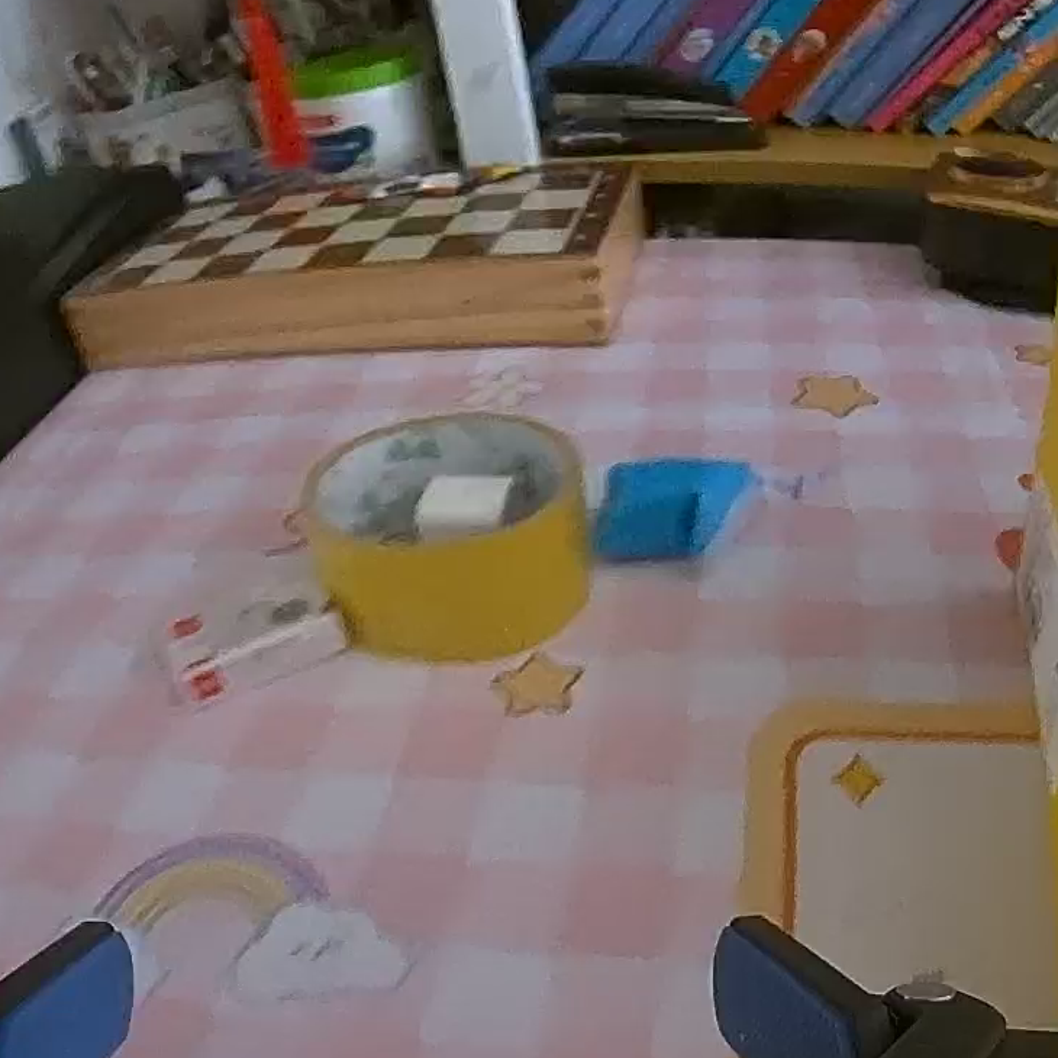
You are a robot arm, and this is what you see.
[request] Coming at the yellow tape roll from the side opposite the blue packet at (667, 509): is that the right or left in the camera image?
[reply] Left.
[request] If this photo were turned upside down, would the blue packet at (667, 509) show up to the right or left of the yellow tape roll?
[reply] Left.
